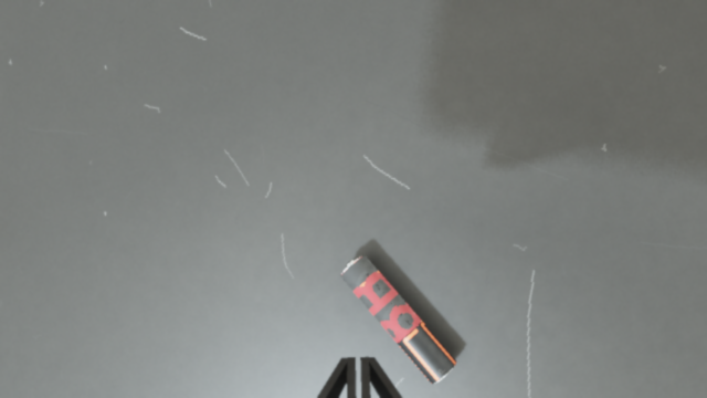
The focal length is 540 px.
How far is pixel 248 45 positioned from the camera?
19.2cm

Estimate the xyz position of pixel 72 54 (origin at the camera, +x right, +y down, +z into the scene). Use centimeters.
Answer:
(-11.1, -5.7, 21.2)

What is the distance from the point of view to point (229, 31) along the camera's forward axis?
0.636ft

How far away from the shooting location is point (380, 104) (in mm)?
179

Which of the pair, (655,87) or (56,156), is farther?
(56,156)

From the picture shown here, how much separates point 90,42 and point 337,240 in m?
0.126

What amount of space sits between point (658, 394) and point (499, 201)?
0.233ft

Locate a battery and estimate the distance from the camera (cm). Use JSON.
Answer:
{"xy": [398, 320], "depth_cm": 16.5}

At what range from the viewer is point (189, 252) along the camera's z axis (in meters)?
0.197

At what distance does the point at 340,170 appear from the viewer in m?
0.182

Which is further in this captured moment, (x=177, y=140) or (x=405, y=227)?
(x=177, y=140)

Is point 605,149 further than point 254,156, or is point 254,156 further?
point 254,156

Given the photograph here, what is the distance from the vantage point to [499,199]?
0.168 meters

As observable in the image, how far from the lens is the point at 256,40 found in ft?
0.627

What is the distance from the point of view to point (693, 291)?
153 mm

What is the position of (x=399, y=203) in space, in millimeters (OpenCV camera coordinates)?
(15, 2, 176)

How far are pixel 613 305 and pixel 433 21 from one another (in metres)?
0.104

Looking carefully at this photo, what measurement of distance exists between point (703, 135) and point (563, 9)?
0.054 meters
